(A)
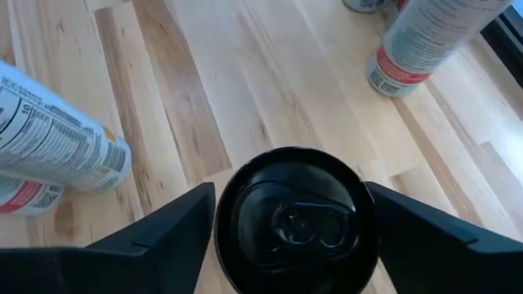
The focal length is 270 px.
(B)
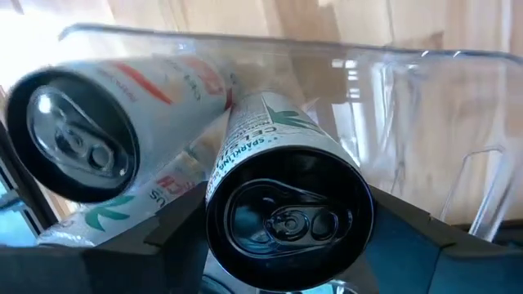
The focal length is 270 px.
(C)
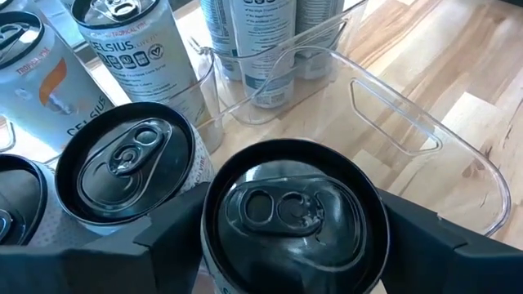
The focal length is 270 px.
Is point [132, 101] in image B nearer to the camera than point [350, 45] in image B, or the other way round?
point [132, 101] in image B

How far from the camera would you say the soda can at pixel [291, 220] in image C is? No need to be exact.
76 mm

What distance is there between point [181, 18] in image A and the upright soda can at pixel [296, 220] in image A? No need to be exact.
293 mm

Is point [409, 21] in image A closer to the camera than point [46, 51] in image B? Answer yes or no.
yes

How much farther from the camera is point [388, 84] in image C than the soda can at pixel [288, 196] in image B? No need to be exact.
235 mm

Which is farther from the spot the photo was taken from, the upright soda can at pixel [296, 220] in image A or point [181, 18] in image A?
point [181, 18] in image A

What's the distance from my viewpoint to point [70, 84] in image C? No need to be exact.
163 mm

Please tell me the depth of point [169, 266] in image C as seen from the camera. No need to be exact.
66 mm

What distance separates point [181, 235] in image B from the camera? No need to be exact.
70 mm

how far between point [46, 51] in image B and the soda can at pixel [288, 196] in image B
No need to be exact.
304 mm

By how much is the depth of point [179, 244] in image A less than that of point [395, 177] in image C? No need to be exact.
184 mm

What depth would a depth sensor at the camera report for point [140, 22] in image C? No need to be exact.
149 mm

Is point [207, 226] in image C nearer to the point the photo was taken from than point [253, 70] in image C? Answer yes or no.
yes

